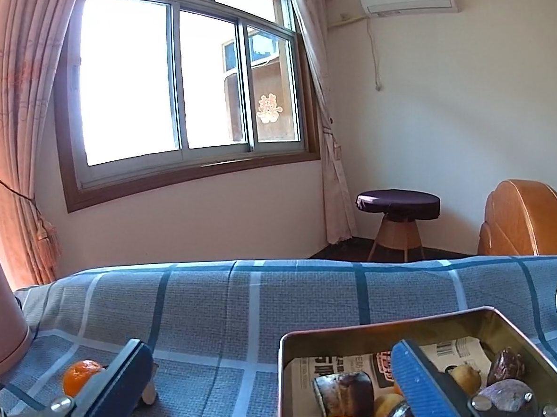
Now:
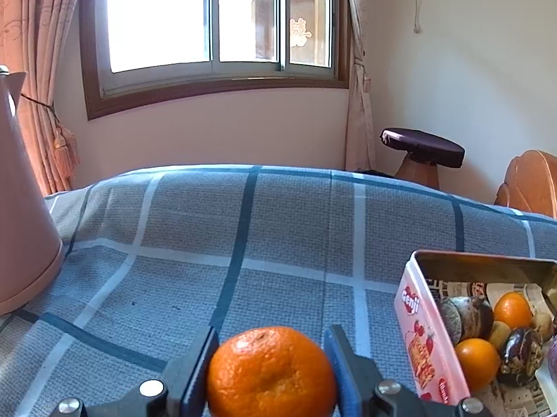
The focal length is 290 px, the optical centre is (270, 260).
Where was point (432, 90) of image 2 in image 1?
[401, 145]
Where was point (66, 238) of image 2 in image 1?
[33, 327]
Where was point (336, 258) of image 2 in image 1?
[231, 345]
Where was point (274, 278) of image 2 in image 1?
[175, 364]
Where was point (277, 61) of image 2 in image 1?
[246, 142]
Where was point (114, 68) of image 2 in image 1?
[89, 161]
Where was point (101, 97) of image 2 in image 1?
[79, 190]
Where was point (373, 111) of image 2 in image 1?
[348, 177]
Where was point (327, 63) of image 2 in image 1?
[297, 137]
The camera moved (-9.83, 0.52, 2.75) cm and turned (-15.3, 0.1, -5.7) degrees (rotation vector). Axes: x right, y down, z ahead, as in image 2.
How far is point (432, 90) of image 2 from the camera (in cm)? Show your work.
Same point in image 1: (401, 145)
Lens distortion: too large to triangulate
Estimated depth ≈ 171.8 cm
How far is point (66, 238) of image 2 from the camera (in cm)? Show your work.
Same point in image 1: (33, 327)
Lens distortion: too large to triangulate
Estimated depth ≈ 29.1 cm
